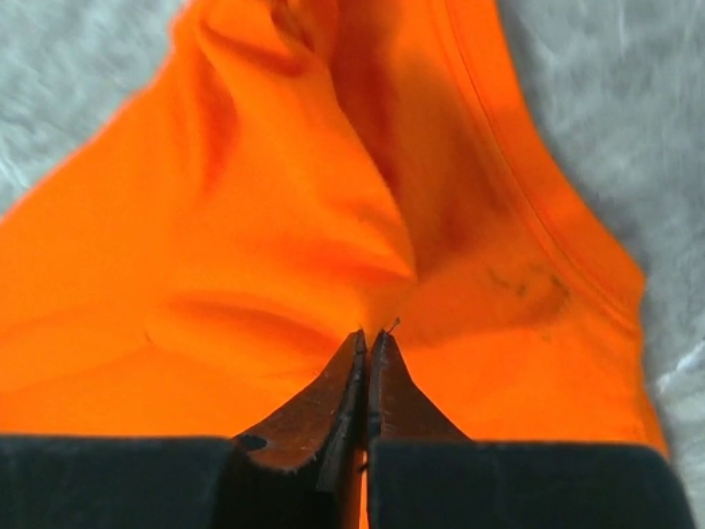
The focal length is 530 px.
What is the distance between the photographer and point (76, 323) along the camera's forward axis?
12.12 inches

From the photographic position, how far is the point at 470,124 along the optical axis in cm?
20.0

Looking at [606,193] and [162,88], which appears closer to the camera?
[606,193]

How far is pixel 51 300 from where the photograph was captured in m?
0.310

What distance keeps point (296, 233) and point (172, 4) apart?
12.2 cm

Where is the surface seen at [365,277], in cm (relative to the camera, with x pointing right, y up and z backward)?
(0.6, -0.6, -22.0)

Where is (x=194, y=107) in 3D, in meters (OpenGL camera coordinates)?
(-0.070, 0.070, -0.241)

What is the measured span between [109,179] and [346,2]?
0.150 metres

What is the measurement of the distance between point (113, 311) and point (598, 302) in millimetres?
244

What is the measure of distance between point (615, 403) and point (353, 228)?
0.411 ft

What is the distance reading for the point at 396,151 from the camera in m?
0.212

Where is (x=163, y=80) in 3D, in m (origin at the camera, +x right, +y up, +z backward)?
(-0.086, 0.084, -0.249)

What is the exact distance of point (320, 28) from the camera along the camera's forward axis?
8.25 inches

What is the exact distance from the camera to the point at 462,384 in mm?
222

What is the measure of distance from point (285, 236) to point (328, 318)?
0.040m

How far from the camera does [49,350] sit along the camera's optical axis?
32.5 cm

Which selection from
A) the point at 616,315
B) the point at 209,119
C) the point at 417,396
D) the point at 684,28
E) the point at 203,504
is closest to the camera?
the point at 203,504

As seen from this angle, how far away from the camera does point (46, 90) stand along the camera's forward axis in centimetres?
30.0

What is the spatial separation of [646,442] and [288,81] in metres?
0.199

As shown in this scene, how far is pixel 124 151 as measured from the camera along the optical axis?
0.878 feet

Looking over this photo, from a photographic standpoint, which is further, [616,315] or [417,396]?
[616,315]

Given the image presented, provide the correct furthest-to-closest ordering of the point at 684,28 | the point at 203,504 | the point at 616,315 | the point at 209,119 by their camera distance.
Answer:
the point at 209,119 > the point at 616,315 > the point at 684,28 > the point at 203,504

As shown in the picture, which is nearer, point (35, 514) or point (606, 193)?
point (35, 514)
